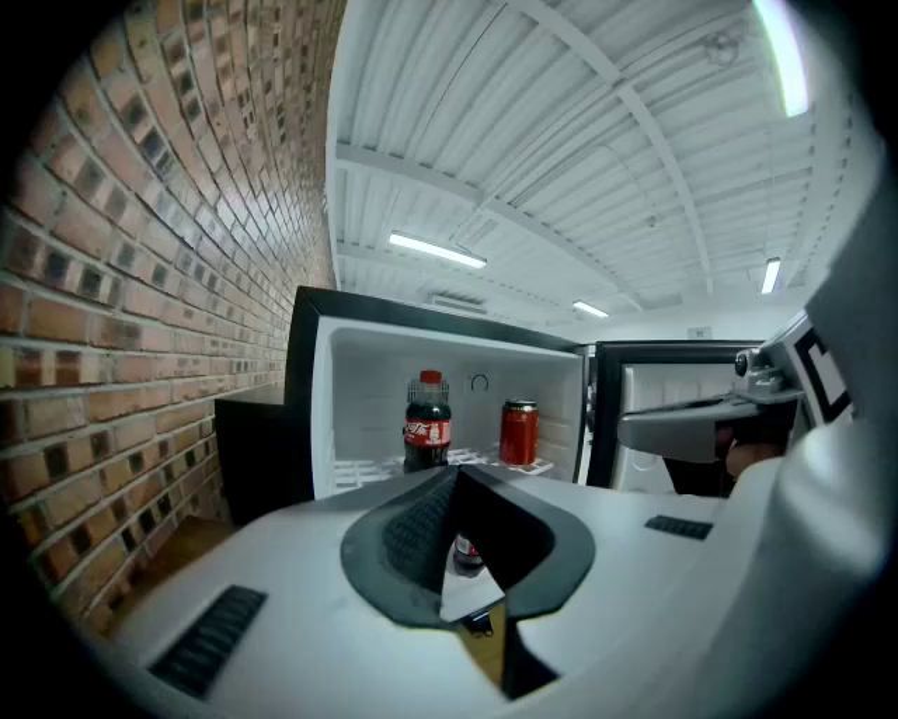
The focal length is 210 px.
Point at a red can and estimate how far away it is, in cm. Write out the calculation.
Position in the image: (519, 431)
Endpoints: (501, 433), (538, 433)
Size in pixels = 538 − 501 = 37 px
Real size ≈ 6.3 cm
Distance from the camera = focal length × real size / size in pixels = 210 × 6.3 / 37 = 35.8 cm
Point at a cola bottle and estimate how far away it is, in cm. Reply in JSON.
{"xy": [427, 423], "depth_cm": 24.7}
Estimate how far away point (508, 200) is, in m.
1.72
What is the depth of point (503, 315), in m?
4.54
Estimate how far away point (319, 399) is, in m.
0.15
